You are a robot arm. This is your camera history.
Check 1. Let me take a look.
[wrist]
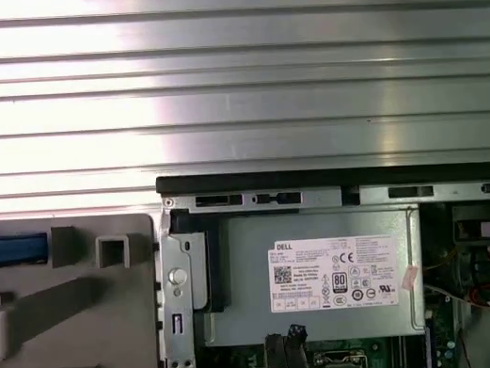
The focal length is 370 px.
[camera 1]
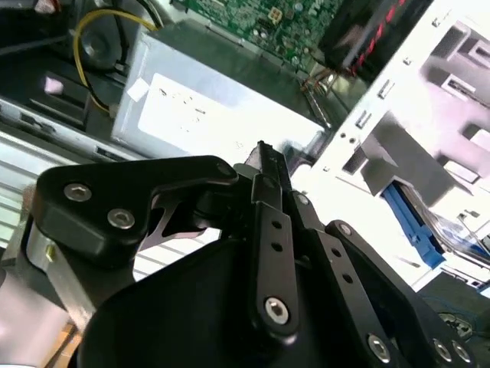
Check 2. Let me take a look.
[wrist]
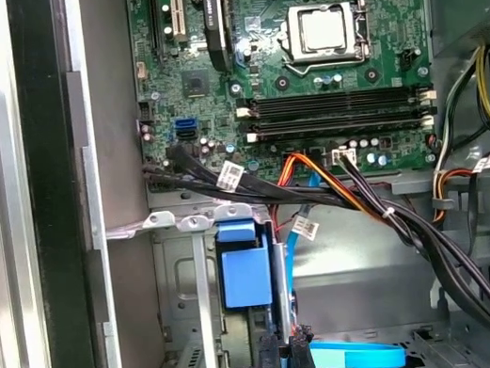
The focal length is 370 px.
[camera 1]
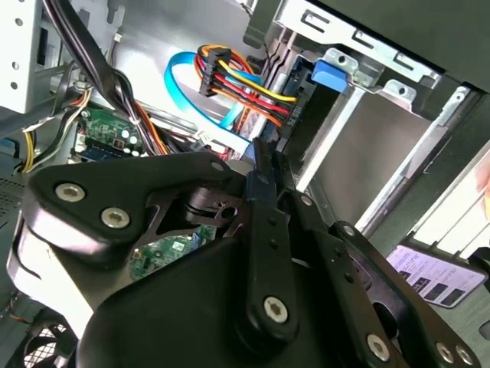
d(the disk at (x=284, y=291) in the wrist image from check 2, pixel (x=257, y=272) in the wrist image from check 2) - 2.1 cm
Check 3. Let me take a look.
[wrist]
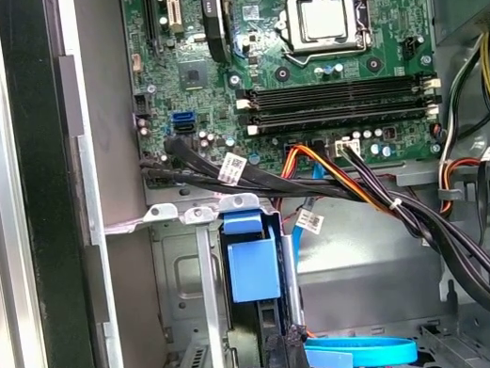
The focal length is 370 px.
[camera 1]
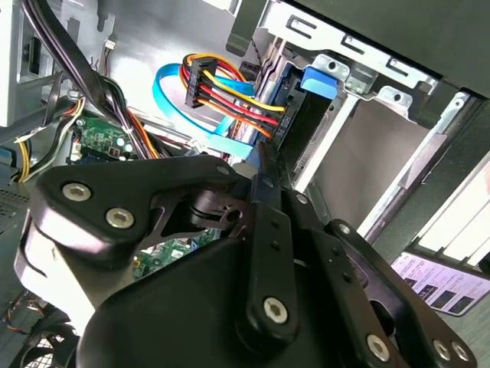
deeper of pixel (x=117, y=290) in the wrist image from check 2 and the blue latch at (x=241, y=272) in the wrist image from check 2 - Pixel (x=117, y=290) in the wrist image from check 2
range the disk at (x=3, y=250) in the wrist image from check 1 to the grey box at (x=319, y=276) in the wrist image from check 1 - 23.5 cm
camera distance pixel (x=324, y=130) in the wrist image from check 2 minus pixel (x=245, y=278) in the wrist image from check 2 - 11.2 cm
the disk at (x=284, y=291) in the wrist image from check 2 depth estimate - 18.0 cm
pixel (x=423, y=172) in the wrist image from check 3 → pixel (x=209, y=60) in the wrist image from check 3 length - 20.0 cm
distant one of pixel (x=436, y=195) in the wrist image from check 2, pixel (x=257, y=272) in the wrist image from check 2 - Pixel (x=436, y=195) in the wrist image from check 2
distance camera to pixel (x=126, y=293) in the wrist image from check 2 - 24.3 cm
